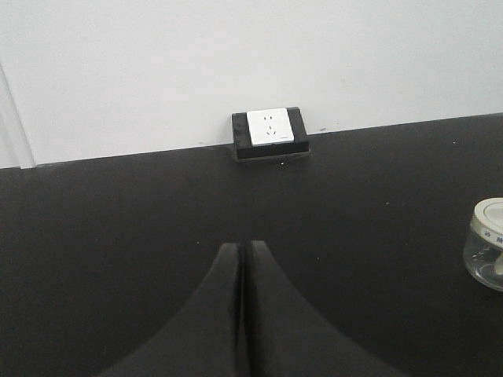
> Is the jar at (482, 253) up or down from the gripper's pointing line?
Down
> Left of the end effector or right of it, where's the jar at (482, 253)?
Right
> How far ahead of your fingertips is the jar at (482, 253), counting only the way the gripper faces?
Approx. 24.4 centimetres
